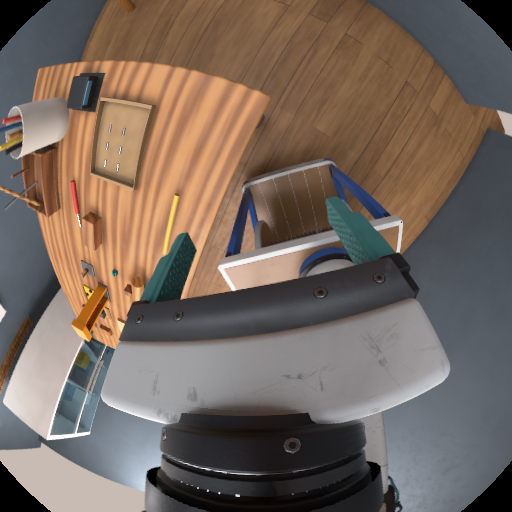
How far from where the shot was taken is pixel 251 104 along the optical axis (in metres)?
0.343

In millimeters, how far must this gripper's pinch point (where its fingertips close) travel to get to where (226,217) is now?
1257

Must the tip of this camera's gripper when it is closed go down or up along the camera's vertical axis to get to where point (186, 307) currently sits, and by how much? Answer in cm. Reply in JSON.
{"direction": "down", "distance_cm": 4.3}

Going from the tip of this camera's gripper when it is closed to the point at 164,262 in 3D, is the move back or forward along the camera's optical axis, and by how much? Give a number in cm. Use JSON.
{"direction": "back", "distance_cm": 2.8}

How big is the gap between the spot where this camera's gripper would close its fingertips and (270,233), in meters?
0.970

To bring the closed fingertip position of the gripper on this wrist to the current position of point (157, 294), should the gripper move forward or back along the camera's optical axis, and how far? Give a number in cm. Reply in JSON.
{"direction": "back", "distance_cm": 5.0}

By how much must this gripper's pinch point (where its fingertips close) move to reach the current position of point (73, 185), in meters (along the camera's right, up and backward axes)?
(-0.620, 0.215, -0.285)

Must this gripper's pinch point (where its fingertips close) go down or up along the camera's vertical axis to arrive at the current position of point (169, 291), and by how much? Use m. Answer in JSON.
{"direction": "down", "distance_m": 0.046}

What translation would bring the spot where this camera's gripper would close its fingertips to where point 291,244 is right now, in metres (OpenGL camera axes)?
(0.088, 0.005, -0.339)

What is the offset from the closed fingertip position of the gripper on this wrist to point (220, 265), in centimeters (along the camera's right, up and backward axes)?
(-9.7, -5.0, -38.1)

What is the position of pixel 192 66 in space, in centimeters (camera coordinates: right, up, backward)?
(-36.5, 109.0, -71.9)

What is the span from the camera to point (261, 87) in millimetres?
817

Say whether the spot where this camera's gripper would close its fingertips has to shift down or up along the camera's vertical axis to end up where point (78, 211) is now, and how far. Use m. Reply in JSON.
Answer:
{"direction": "up", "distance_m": 0.139}

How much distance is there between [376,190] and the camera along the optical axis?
1.148 m

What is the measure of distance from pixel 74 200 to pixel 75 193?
27mm

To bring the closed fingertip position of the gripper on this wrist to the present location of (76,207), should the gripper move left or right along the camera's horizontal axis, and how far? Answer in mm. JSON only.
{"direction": "left", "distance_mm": 647}

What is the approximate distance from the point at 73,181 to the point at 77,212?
0.401 ft

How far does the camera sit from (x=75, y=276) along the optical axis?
30.00 inches

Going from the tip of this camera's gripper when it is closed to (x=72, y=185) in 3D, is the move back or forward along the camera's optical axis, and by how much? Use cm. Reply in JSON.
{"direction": "forward", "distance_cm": 28.2}
